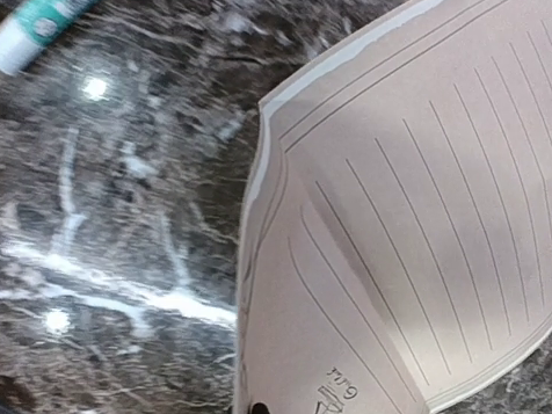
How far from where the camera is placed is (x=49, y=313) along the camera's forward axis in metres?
0.18

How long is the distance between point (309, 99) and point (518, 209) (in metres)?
0.12

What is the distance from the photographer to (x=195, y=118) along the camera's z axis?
6.83 inches

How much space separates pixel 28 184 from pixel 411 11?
0.21 meters

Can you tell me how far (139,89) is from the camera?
172 mm

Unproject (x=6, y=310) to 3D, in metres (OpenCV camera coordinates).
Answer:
(-0.150, 0.057, 0.181)

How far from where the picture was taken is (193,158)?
0.17 meters

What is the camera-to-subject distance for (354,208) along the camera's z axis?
17.1cm

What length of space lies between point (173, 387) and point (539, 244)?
0.666 feet

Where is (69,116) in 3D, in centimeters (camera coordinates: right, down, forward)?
(-10.0, -4.5, 17.3)

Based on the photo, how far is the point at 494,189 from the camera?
0.17 metres

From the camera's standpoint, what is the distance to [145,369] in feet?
0.60

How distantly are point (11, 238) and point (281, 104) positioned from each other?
15.5cm

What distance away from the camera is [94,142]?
0.17 metres

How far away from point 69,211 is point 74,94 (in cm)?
5.8

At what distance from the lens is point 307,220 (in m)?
0.17

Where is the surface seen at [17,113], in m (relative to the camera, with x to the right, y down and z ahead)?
(-0.133, -0.050, 0.172)

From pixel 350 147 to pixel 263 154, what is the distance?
0.04m
